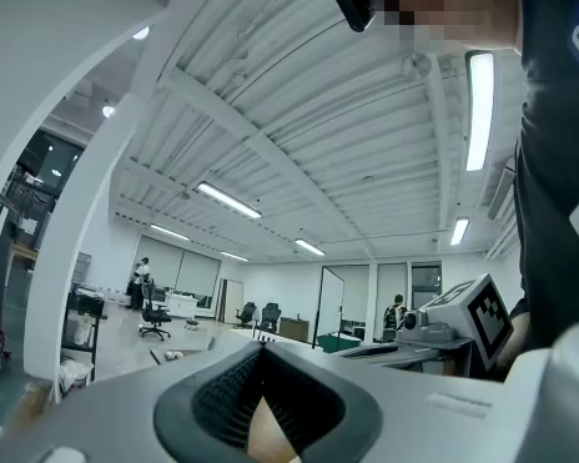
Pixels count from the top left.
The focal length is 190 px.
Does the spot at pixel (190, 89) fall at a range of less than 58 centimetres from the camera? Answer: no
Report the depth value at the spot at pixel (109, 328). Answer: about 223 centimetres
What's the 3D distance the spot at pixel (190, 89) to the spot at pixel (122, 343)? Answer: about 357 centimetres
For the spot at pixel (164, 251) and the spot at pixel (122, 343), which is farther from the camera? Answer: the spot at pixel (164, 251)
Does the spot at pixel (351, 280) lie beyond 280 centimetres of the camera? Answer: yes
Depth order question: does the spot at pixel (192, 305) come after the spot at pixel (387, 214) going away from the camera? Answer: yes
